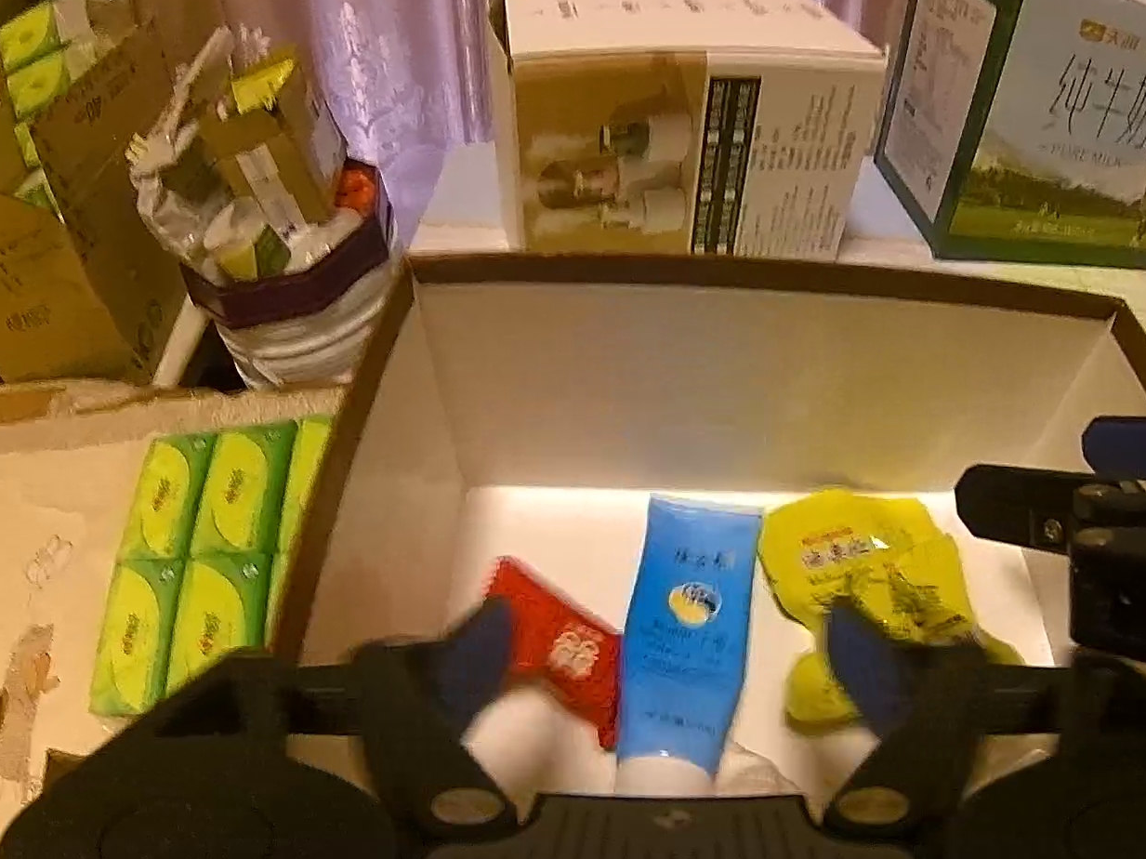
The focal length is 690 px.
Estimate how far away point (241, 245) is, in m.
0.671
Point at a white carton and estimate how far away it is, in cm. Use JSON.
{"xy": [691, 138], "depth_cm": 30.6}
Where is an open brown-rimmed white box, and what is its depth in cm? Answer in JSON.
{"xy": [765, 283], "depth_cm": 20.2}
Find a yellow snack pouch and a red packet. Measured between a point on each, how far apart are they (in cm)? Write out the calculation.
Yellow snack pouch: at (876, 585), depth ~ 23.7 cm
Red packet: at (560, 650), depth ~ 22.1 cm
Gap across the image ~ 11.2 cm
Depth gap = 23.7 - 22.1 = 1.6 cm
Distance = sqrt(gap across the image**2 + depth gap**2) = sqrt(11.2**2 + 1.6**2) = 11.3 cm
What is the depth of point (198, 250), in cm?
66.5
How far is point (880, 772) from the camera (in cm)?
6.5
